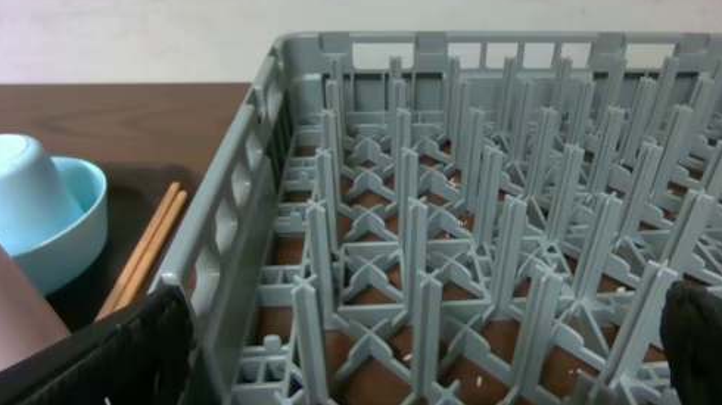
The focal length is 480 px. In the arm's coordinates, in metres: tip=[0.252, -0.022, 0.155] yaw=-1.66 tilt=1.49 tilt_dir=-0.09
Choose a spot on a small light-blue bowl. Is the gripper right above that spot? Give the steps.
Small light-blue bowl: pixel (52, 262)
Going straight down, the gripper lands: below the image
Offset right in the image ~ -0.219 m
Offset up in the image ~ 0.149 m
Image right, in the arm's axes = (cos(yaw), sin(yaw)) = (cos(-1.66), sin(-1.66)) = (-0.089, -0.996)
Image up, in the arm's axes = (-sin(yaw), cos(yaw)) = (0.996, -0.089)
Move = offset right * image right + offset up * image up = -0.219 * (-0.089, -0.996) + 0.149 * (0.996, -0.089) = (0.168, 0.205) m
Goal = tip + move = (0.252, -0.022) + (0.168, 0.205) = (0.420, 0.183) m
Distance to move = sqrt(0.168**2 + 0.205**2) = 0.265 m
Lined up (within 0.02 m)? 0.265 >= 0.02, so no
